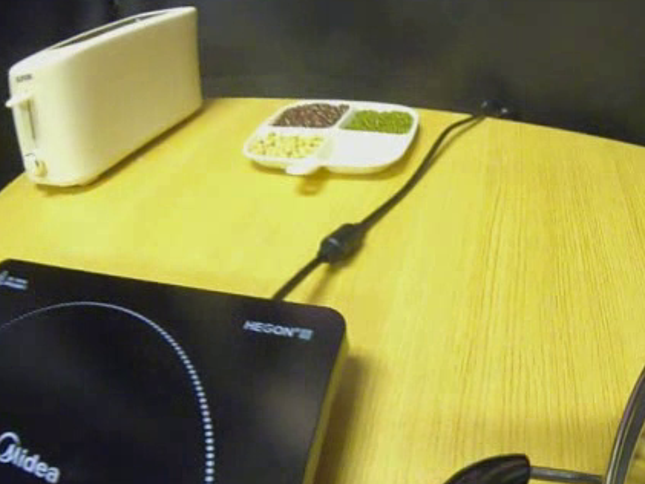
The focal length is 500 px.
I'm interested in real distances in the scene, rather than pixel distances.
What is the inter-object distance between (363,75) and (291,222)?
329 millimetres

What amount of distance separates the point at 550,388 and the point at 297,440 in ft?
0.479

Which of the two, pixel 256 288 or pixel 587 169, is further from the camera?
pixel 587 169

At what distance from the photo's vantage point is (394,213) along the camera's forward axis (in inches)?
15.21

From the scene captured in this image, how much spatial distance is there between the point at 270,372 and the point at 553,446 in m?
0.145

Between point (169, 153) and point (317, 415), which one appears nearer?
point (317, 415)

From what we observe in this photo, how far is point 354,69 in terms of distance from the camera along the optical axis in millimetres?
617

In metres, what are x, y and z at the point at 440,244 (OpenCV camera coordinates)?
(0.085, 0.002, 0.350)

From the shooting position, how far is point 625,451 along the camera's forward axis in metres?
0.089

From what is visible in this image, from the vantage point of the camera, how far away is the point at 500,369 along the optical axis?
0.251 meters

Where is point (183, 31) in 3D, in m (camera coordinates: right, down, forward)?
(-0.189, -0.274, 0.517)

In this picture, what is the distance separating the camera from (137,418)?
7.64 inches

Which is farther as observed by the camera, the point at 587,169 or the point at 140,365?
the point at 587,169

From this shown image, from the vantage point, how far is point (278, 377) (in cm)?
20.5

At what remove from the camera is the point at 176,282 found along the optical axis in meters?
0.345

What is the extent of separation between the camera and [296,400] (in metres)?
0.194

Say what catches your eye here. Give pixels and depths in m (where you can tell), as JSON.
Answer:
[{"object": "divided dish", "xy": [331, 135], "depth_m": 0.481}, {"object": "cooktop", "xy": [104, 461]}]

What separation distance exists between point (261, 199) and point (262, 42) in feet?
1.196
